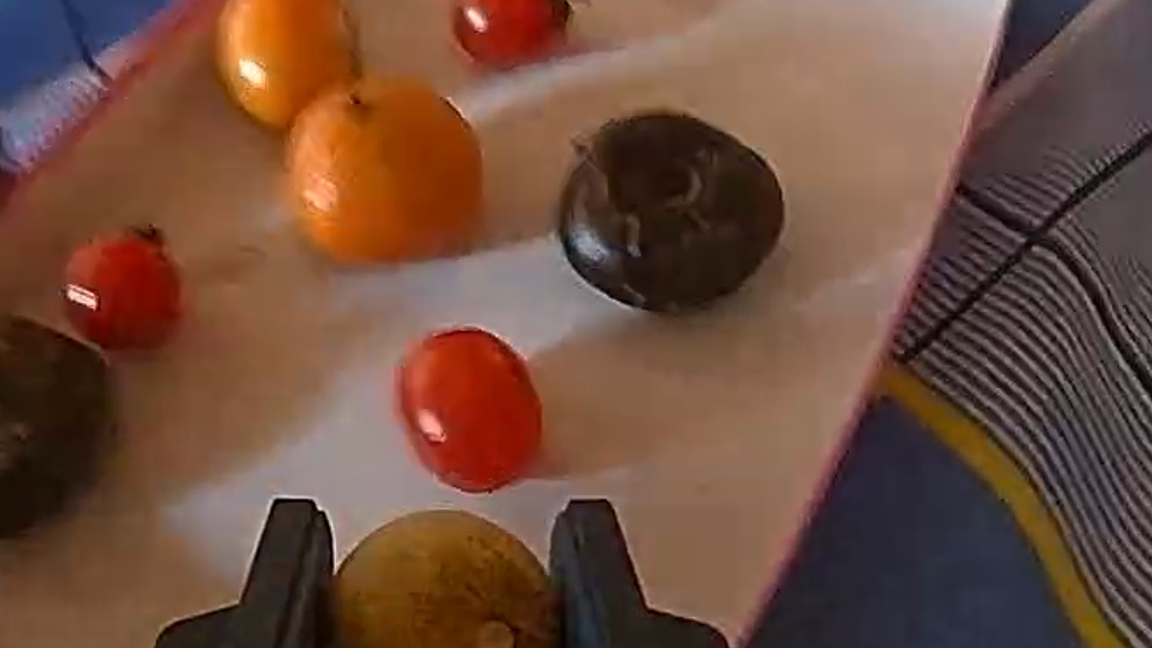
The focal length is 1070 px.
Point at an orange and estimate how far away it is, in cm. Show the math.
Position in the image: (378, 151)
Edges: (286, 170), (482, 170)
Span in pixels = 482 - 286 = 196 px
Actual span ~ 4.2 cm
Distance = focal length * actual span / span in pixels = 1070 * 4.2 / 196 = 22.9 cm
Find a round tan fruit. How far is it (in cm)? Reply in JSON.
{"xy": [437, 612], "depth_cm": 10.4}
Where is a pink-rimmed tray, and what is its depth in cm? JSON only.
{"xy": [841, 58], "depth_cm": 25.3}
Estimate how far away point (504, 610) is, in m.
0.105
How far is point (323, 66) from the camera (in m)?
0.255
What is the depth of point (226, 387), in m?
0.227
